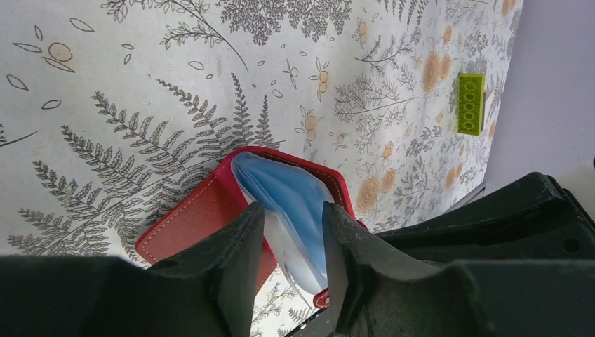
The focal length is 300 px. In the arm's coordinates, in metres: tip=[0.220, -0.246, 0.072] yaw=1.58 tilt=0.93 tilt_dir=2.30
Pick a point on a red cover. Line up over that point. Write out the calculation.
Red cover: at (215, 203)
Where the gripper would land: (282, 204)
Offset right in the image ≈ -0.011 m
Offset up in the image ≈ -0.011 m
Image right, in the arm's axes = (cos(yaw), sin(yaw)) = (cos(1.58), sin(1.58)) = (-0.009, 1.000)
Image up, in the arm's axes = (-sin(yaw), cos(yaw)) = (-1.000, -0.009)
Move = offset right * image right + offset up * image up = -0.011 * (-0.009, 1.000) + (-0.011) * (-1.000, -0.009) = (0.011, -0.011) m
Goal = tip + move = (0.220, -0.246) + (0.011, -0.011) = (0.231, -0.257) m
Length of the move = sqrt(0.011^2 + (-0.011)^2) = 0.016 m
Lined up to begin with (within 0.02 m)? 0.016 < 0.02, so yes
